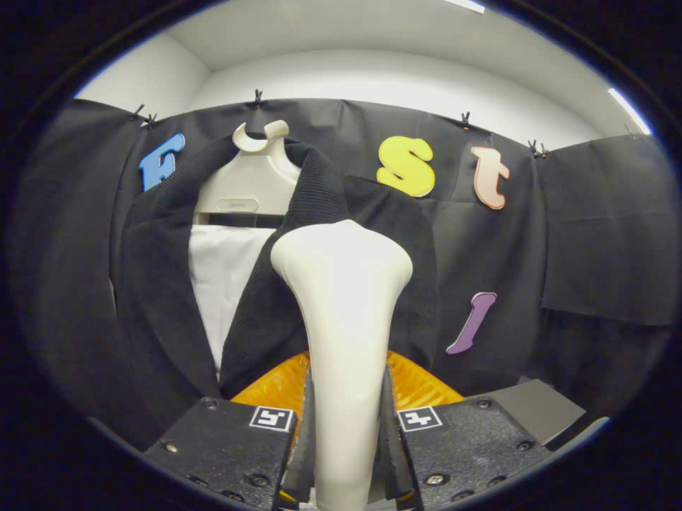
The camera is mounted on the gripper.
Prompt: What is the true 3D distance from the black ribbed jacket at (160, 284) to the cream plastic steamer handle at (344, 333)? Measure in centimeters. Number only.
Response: 18.4

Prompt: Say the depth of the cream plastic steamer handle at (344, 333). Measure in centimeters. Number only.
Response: 10.8

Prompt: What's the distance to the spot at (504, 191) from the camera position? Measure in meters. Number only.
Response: 0.670

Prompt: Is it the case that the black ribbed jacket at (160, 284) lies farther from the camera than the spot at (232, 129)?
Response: No.

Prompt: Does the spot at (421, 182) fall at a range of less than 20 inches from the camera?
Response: No.

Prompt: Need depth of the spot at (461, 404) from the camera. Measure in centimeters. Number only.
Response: 5.9

